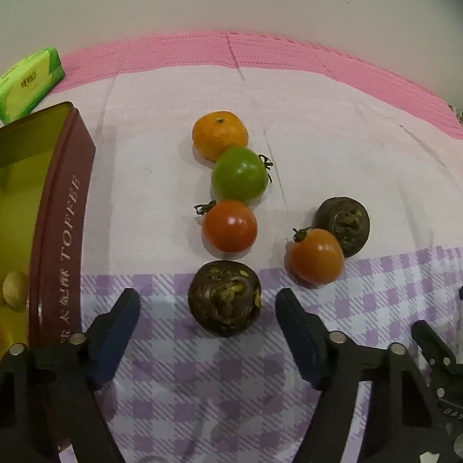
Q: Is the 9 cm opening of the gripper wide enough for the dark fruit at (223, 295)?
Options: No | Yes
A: Yes
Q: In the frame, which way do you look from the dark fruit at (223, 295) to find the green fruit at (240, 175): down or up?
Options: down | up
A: up
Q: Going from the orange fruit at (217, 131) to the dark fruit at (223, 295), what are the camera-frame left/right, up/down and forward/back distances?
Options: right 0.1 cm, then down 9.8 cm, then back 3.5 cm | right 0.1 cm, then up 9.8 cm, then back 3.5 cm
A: right 0.1 cm, then down 9.8 cm, then back 3.5 cm
